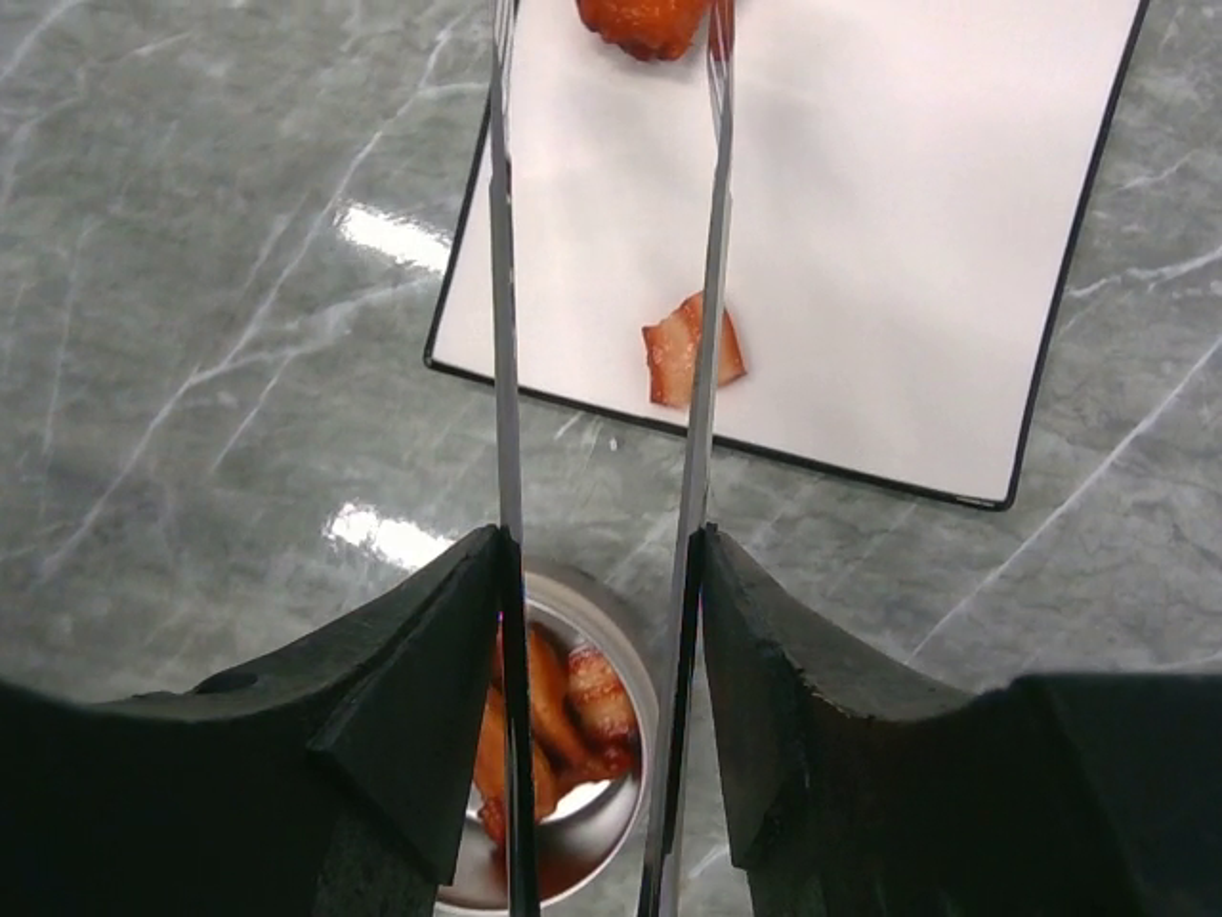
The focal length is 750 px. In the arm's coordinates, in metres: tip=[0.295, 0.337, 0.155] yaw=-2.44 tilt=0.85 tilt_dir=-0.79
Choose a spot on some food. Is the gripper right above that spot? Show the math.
Food: pixel (673, 342)
Going straight down, the gripper lands at: (649, 493)
Gap right in the picture ≈ 0.010 m
Gap up in the picture ≈ 0.054 m
Picture right, in the arm's axes = (cos(yaw), sin(yaw)) = (cos(-2.44), sin(-2.44)) = (-0.764, -0.645)
Picture up, in the arm's axes = (-sin(yaw), cos(yaw)) = (0.645, -0.764)
Move = gap right × picture right + gap up × picture up = 0.010 × (-0.764, -0.645) + 0.054 × (0.645, -0.764) = (0.027, -0.048) m
Goal = tip + move = (0.295, 0.337) + (0.027, -0.048) = (0.322, 0.289) m
Length of the move = √(0.027² + (-0.048)²) = 0.055 m
Lined up (within 0.02 m)? 0.055 ≥ 0.02, so no
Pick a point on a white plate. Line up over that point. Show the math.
White plate: pixel (913, 151)
Going straight down, the gripper lands at: (649, 493)
Gap right in the picture ≈ 0.095 m
Gap up in the picture ≈ 0.122 m
Picture right, in the arm's axes = (cos(yaw), sin(yaw)) = (cos(-2.44), sin(-2.44)) = (-0.764, -0.645)
Picture up, in the arm's axes = (-sin(yaw), cos(yaw)) = (0.645, -0.764)
Move = gap right × picture right + gap up × picture up = 0.095 × (-0.764, -0.645) + 0.122 × (0.645, -0.764) = (0.006, -0.154) m
Goal = tip + move = (0.295, 0.337) + (0.006, -0.154) = (0.301, 0.183) m
Length of the move = √(0.006² + (-0.154)²) = 0.154 m
Lined up to begin with (within 0.02 m)? 0.154 ≥ 0.02, so no
